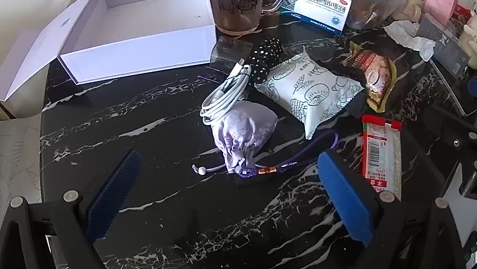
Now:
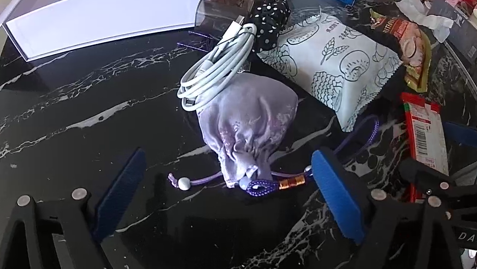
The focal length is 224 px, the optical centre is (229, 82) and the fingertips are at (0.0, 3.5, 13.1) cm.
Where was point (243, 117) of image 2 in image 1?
[238, 130]
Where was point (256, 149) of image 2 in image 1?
[245, 149]
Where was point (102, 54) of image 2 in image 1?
[142, 82]
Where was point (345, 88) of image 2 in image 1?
[308, 110]
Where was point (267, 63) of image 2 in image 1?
[260, 92]
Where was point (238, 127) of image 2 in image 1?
[235, 135]
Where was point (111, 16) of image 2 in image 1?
[148, 56]
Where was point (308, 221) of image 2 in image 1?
[281, 199]
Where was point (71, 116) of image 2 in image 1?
[121, 127]
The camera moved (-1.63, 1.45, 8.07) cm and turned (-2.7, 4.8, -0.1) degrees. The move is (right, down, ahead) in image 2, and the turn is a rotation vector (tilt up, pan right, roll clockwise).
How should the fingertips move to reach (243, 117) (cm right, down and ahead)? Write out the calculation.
Same point in image 1: (238, 130)
Lens distortion: small
With the camera's turn undone = (238, 130) rotated by (2.7, -4.8, 0.1) degrees = (219, 119)
Shift in x = 219 − 243 = -24 px
Pixels from centre = 219 − 229 = -10 px
Depth = (focal length × move right − pixels from centre × move ahead) / shift = (224 × (-1.63) − (-10) × 8.07) / (-24) = (-365.12 − (-80.7)) / (-24) = -284.42 / (-24) = 11.9 cm
Right of the camera = (x − centre x) × depth / focal length = (243 − 229) × 11.9 / 224 = 0.7 cm
Down from the camera = (y − centre y) × depth / focal length = (117 − 82) × 11.9 / 224 = 1.9 cm
Offset = (right, down, depth) − fingertips = (0.7, 1.9, 11.9) − (0.0, 3.5, 13.1) = (0.7, -1.6, -1.2) cm
Between the fingers? no
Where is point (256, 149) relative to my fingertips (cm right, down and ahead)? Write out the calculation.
Same point in image 1: (245, 149)
Lens distortion: small
With the camera's turn undone = (245, 149) rotated by (2.7, -4.8, 0.1) degrees = (226, 138)
Shift in x = 226 − 256 = -30 px
Pixels from centre = 226 − 229 = -3 px
Depth = (focal length × move right − pixels from centre × move ahead) / shift = (224 × (-1.63) − (-3) × 8.07) / (-30) = (-365.12 − (-24.21)) / (-30) = -340.91 / (-30) = 11.4 cm
Right of the camera = (x − centre x) × depth / focal length = (256 − 229) × 11.4 / 224 = 1.4 cm
Down from the camera = (y − centre y) × depth / focal length = (149 − 82) × 11.4 / 224 = 3.4 cm
Offset = (right, down, depth) − fingertips = (1.4, 3.4, 11.4) − (0.0, 3.5, 13.1) = (1.4, -0.1, -1.7) cm
Between the fingers? yes
